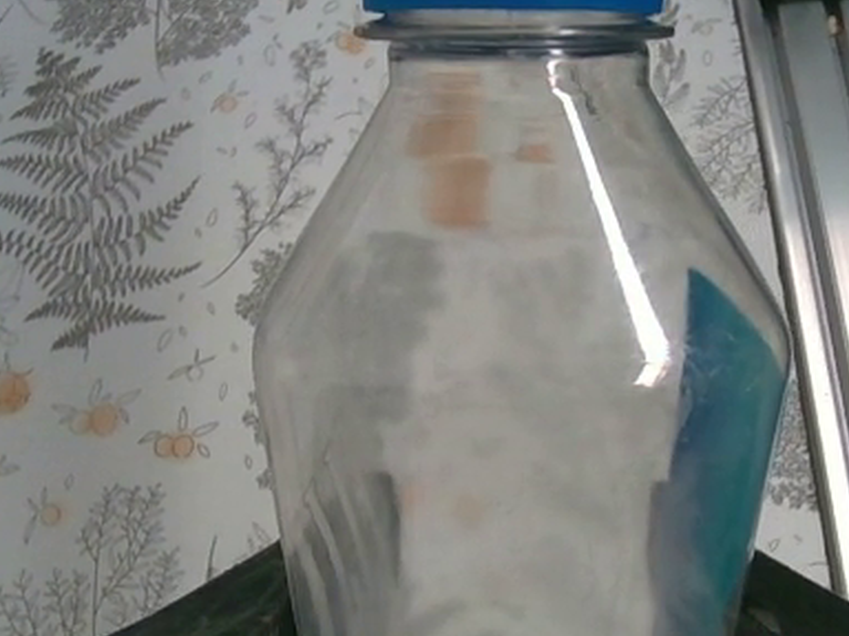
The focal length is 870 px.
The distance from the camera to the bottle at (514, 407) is 0.073 m.
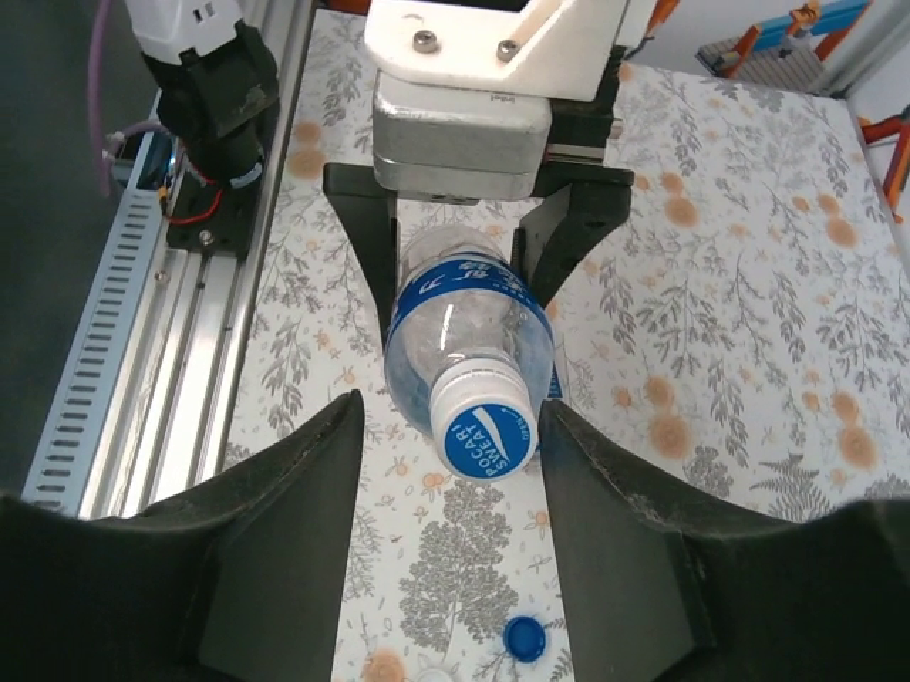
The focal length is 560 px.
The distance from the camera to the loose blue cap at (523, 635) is 0.414 m.
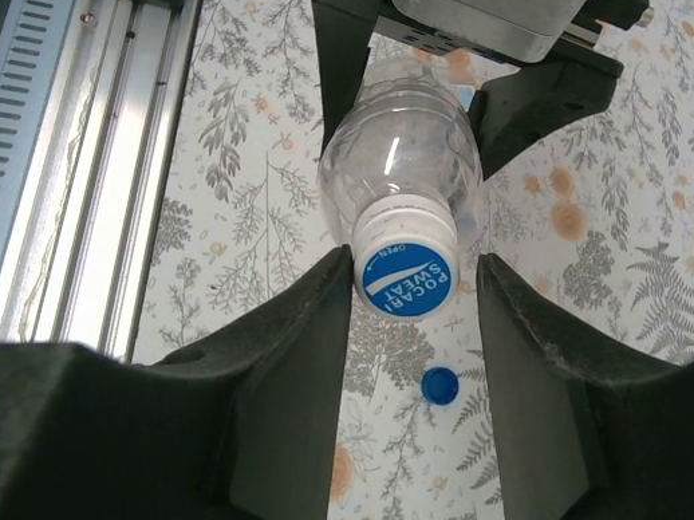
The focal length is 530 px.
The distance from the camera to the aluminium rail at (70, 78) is 0.412 m.
